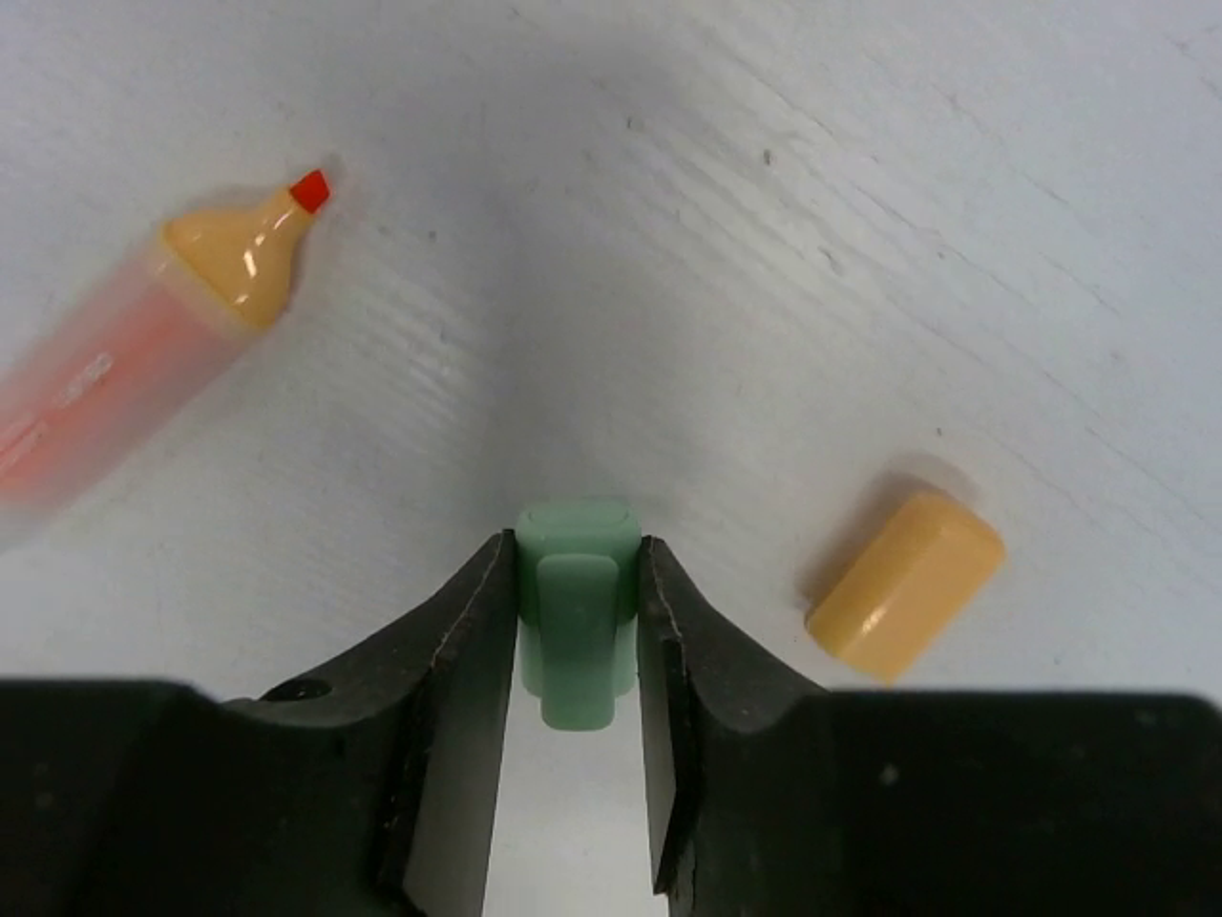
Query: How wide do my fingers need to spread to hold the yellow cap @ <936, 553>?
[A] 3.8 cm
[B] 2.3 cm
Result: B
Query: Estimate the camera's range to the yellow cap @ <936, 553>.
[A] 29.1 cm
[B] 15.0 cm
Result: B
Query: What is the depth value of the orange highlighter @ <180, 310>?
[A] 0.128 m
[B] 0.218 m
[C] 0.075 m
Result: A
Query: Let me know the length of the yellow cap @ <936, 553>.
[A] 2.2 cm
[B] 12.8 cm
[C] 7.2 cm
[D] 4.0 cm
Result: D
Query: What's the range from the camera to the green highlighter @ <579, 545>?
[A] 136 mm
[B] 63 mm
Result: A
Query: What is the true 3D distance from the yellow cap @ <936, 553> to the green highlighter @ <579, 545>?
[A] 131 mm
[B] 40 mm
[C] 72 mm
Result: C
